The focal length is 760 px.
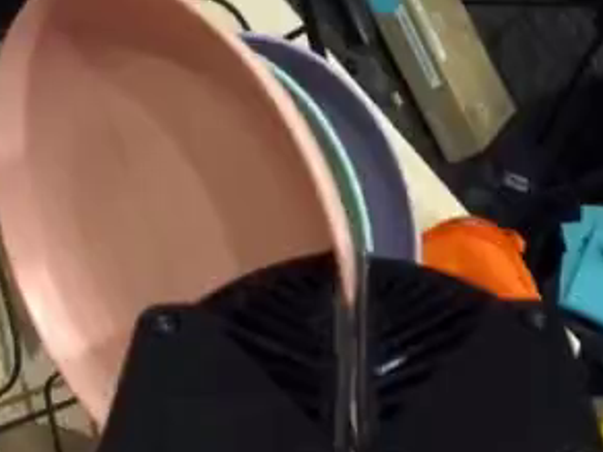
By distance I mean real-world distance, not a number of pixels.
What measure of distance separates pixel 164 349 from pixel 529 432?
0.241ft

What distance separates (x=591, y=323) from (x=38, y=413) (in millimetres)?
1578

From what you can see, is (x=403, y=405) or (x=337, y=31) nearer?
(x=403, y=405)

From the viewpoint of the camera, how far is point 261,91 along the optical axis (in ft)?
0.653

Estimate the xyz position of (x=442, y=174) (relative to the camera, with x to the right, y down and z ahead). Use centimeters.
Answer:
(36.5, -13.4, 192.8)

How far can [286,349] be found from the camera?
0.534 feet

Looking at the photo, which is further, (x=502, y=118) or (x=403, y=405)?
(x=502, y=118)

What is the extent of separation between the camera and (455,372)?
144mm

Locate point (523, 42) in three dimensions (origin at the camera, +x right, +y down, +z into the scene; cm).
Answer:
(68.4, -56.7, 227.8)

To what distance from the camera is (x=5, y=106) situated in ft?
0.795

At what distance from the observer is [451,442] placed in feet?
0.419

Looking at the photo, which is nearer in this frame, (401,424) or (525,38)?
(401,424)

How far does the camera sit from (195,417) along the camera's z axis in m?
0.137

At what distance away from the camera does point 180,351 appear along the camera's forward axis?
15.5 cm

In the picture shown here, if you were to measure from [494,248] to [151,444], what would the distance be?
1.191ft

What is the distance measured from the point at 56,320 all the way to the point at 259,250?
8.8 cm

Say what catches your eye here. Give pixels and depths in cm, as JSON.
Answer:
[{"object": "plate", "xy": [157, 199], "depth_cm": 23.9}]

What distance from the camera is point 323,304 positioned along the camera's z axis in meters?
0.177
